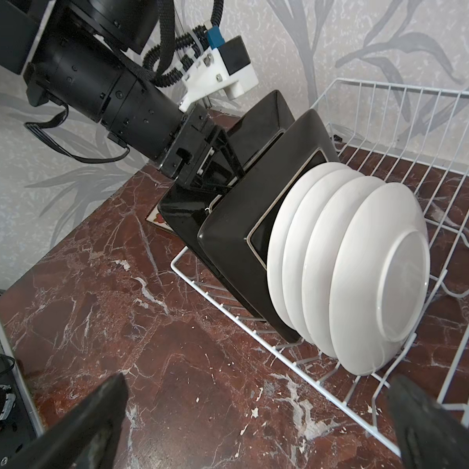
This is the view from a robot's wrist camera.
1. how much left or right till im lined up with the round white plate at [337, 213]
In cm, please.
8.3 to the right
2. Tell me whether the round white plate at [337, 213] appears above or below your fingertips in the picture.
above
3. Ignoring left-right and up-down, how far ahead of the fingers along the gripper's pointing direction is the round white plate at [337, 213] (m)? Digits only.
0.173
